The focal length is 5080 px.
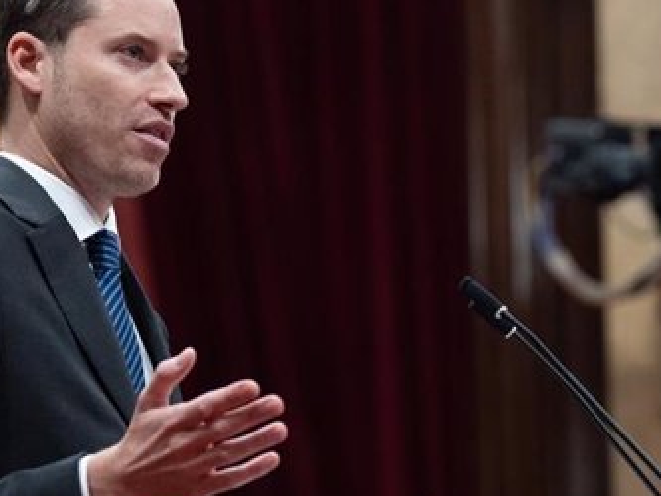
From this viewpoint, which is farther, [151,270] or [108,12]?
[151,270]

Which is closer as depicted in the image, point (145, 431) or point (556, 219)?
point (145, 431)

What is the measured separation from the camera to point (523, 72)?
486 inches

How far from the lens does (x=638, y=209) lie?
38.4ft

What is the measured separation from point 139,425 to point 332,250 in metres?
8.35

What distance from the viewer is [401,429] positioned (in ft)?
40.3

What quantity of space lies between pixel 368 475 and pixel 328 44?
107 cm

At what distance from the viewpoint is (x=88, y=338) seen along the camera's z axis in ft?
15.3

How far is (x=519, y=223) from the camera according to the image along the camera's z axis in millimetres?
12284

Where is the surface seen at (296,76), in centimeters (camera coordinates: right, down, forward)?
(-8, -42, 1253)

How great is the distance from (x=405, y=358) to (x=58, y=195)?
7451 millimetres

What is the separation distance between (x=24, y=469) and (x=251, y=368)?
777cm

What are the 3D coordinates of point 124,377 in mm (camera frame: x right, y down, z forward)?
(-192, 121, 4718)

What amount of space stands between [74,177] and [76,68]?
11cm

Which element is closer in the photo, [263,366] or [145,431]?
[145,431]

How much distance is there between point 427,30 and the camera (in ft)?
40.8

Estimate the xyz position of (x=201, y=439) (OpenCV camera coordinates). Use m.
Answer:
(-0.10, 0.15, 3.98)

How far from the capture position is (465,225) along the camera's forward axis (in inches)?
486

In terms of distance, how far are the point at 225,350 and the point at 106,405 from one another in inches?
304

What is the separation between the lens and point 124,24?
194 inches

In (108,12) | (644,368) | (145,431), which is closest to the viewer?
(145,431)

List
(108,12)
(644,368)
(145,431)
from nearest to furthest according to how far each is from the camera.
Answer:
1. (145,431)
2. (108,12)
3. (644,368)

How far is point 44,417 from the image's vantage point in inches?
180
